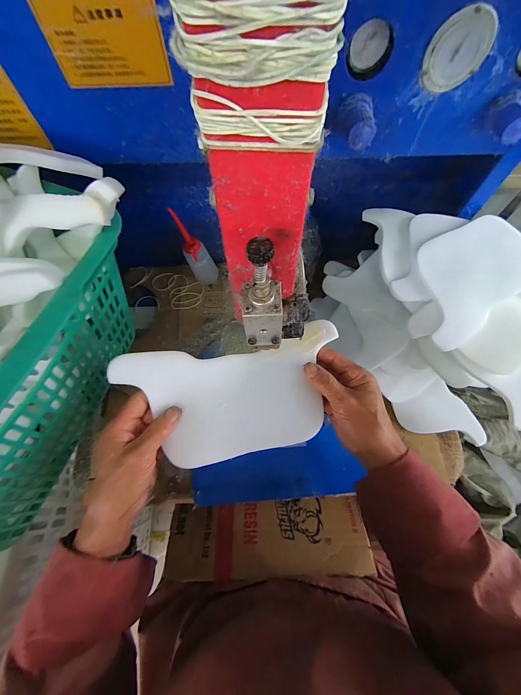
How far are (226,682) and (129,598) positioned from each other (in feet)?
0.386

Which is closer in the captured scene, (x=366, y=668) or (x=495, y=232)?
(x=366, y=668)

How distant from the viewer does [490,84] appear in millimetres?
285

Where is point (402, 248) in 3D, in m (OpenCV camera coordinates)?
(0.201, -0.139, 0.397)

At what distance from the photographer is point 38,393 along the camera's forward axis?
275 millimetres

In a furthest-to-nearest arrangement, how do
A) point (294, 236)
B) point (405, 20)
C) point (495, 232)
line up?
point (495, 232), point (405, 20), point (294, 236)

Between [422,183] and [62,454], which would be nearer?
[62,454]

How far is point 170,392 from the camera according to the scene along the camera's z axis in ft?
1.056

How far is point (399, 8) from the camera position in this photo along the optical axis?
234mm

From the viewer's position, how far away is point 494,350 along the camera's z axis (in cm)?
37.1

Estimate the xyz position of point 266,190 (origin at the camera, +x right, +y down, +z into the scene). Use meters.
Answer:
(0.003, -0.094, 0.169)

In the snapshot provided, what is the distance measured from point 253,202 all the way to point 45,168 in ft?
0.908

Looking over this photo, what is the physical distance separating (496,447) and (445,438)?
11.8cm

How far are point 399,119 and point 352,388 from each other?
0.302 meters

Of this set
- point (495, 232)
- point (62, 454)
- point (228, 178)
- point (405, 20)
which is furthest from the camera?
point (495, 232)

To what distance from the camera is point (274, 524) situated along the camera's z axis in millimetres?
510

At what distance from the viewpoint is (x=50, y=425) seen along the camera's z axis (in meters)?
0.316

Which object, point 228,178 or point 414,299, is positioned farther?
point 414,299

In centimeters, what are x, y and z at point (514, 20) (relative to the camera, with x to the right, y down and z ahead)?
(22.0, -28.3, 24.3)

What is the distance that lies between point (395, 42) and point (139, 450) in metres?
0.450

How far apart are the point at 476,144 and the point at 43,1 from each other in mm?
448

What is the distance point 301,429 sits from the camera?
331 mm

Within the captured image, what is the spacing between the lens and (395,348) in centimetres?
43.0
